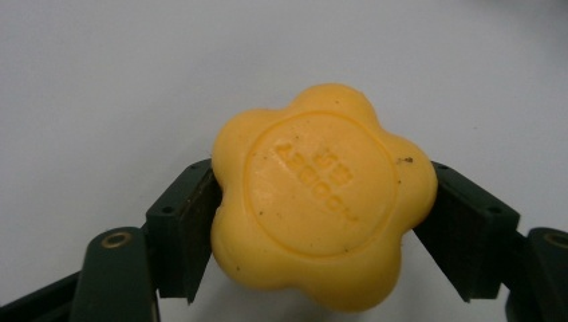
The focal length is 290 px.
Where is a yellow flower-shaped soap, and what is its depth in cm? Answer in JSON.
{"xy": [328, 183], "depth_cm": 6.9}
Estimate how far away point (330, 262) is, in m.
0.067
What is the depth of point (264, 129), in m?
0.074
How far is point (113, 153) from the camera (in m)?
0.136
